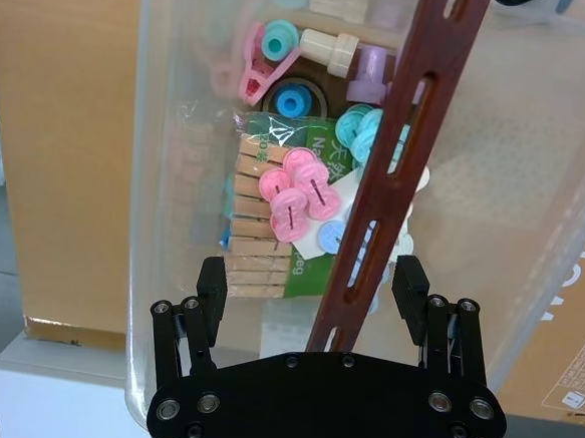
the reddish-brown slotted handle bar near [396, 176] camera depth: 137 mm
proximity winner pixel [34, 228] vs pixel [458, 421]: pixel [458, 421]
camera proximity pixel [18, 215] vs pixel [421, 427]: pixel [421, 427]
